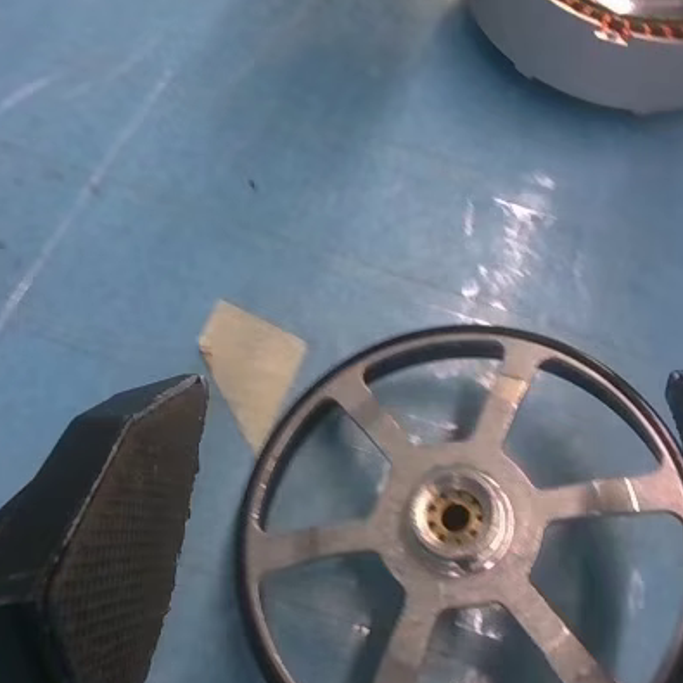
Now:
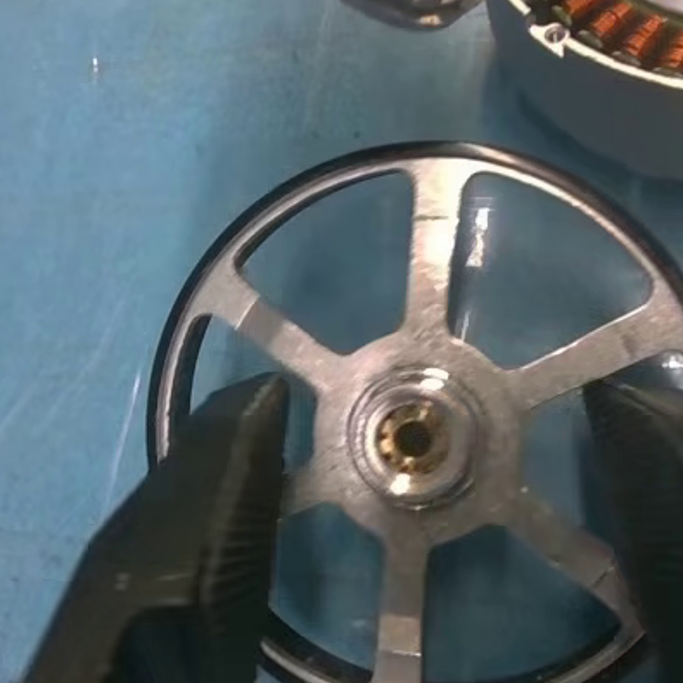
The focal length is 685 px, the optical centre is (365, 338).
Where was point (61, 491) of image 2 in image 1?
[75, 136]
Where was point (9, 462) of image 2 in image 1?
[35, 108]
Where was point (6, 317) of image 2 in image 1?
[59, 19]
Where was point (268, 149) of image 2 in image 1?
out of view
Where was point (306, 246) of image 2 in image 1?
[303, 51]
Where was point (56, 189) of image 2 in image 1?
out of view
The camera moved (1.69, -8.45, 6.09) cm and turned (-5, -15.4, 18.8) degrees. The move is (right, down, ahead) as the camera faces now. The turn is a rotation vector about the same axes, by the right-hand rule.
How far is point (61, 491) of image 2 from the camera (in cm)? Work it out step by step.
Same point in image 1: (75, 136)
Lens distortion: small
Without the rotation = (75, 136) rotated by (5, 15.4, -18.8) degrees = (213, 160)
Shift in y = 160 − 491 = -331 px
Pixels from centre = 160 − 338 = -178 px
Depth = (focal length × move down − pixels from centre × move ahead) / shift = (685 × (-8.45) − (-178) × 6.09) / (-331) = (-5788.25 − (-1084.02)) / (-331) = -4704.23 / (-331) = 14.2 cm
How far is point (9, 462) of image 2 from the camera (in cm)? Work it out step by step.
Same point in image 1: (35, 108)
Lens distortion: small
Without the rotation = (35, 108) rotated by (5, 15.4, -18.8) degrees = (172, 149)
Shift in y = 149 − 462 = -313 px
Pixels from centre = 149 − 338 = -189 px
Depth = (focal length × move down − pixels from centre × move ahead) / shift = (685 × (-8.45) − (-189) × 6.09) / (-313) = (-5788.25 − (-1151.01)) / (-313) = -4637.24 / (-313) = 14.8 cm
